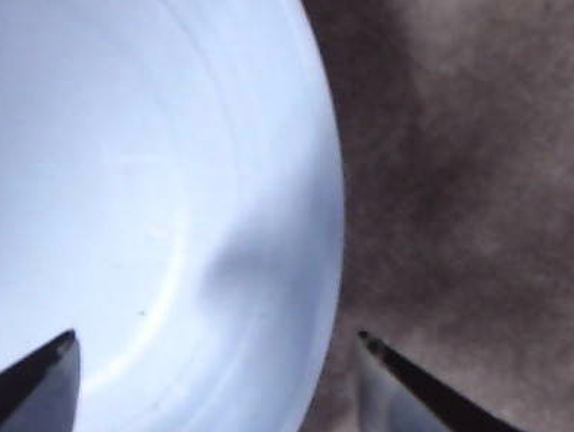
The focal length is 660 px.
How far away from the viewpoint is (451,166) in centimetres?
14.2

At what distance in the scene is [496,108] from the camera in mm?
139

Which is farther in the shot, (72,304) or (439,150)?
(72,304)

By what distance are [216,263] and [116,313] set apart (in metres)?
0.032

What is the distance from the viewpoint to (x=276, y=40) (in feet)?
0.419

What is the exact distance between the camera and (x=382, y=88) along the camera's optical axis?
145mm

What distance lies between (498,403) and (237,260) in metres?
0.063

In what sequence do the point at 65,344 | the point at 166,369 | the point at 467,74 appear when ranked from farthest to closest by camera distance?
the point at 166,369
the point at 467,74
the point at 65,344

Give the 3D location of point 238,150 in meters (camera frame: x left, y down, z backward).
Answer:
(0.011, -0.015, -0.149)

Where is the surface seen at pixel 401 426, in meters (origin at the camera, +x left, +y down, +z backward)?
(-0.019, 0.034, -0.110)

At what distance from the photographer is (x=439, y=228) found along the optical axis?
14.4 cm

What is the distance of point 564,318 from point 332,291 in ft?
0.162

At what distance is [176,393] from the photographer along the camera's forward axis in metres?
0.160

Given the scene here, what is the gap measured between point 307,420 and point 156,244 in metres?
0.055

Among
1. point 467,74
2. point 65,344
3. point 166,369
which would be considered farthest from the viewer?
point 166,369

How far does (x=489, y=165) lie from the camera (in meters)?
0.140

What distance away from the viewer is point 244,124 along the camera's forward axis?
14.6cm

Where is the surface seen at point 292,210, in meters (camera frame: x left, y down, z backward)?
(-0.001, -0.001, -0.137)

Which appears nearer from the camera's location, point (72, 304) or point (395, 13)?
point (395, 13)

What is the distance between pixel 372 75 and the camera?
0.477 ft

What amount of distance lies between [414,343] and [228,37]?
0.077m

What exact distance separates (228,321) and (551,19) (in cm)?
9.2
